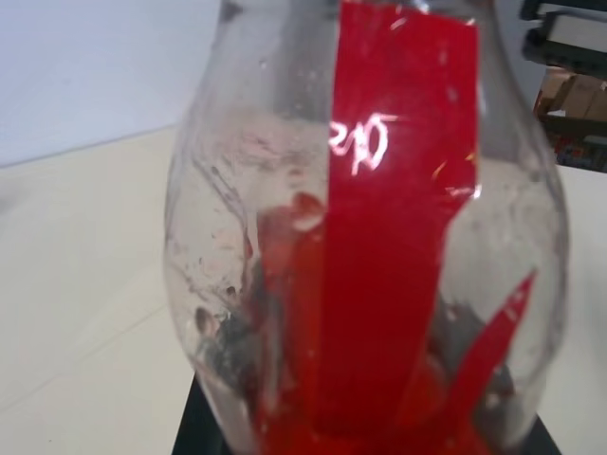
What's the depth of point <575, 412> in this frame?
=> about 21.8 cm
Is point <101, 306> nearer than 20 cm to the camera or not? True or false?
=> false
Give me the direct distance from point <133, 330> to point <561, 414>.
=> about 28.1 cm
